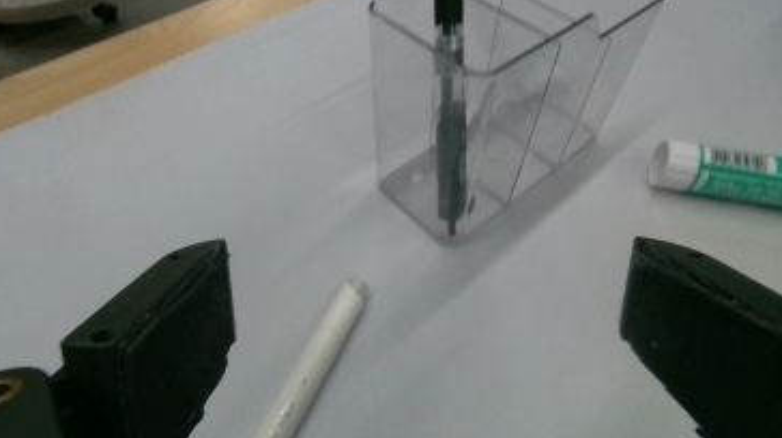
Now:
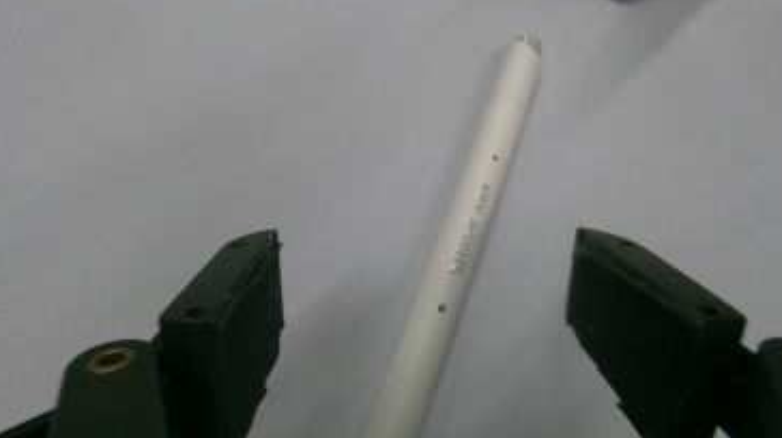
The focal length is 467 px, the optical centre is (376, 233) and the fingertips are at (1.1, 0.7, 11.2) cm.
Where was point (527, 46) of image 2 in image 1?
[351, 287]
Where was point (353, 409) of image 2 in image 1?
out of view
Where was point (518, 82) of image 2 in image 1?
[338, 317]
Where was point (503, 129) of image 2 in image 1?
[316, 358]
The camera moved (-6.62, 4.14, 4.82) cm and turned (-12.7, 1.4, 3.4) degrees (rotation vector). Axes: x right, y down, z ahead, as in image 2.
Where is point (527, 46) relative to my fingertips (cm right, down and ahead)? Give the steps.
In image 1: (351, 287)
Lens distortion: small
Corrected for the turn = (351, 287) rotated by (12.7, -1.4, -3.4) degrees = (340, 185)
Parallax in x = 340 - 527 = -187 px
Pixels from centre = 340 - 376 = -36 px
Depth = (focal length * move right - pixels from centre * move ahead) / parallax = (467 * (-6.62) - (-36) * 4.82) / (-187) = (-3091.54 - (-173.52)) / (-187) = -2918.02 / (-187) = 15.6 cm
Right of the camera = (x - centre x) * depth / focal length = (527 - 376) * 15.6 / 467 = 5.0 cm
Down from the camera = (y - centre y) * depth / focal length = (46 - 233) * 15.6 / 467 = -6.2 cm
Offset = (right, down, depth) - fingertips = (5.0, -6.2, 15.6) - (1.1, 0.7, 11.2) = (3.9, -6.9, 4.4) cm
Would closing now pinch that exact spot? no
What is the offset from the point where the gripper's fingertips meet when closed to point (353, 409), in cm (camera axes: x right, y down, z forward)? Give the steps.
In image 1: out of view, so can't triangulate
Depth ≈ 12.1 cm
Right of the camera = (x - centre x) * depth / focal length = (353 - 376) * 12.1 / 467 = -0.6 cm
Down from the camera = (y - centre y) * depth / focal length = (409 - 233) * 12.1 / 467 = 4.6 cm
Offset = (right, down, depth) - fingertips = (-0.6, 4.6, 12.1) - (1.1, 0.7, 11.2) = (-1.7, 3.9, 0.9) cm
Would closing now pinch that exact spot? no
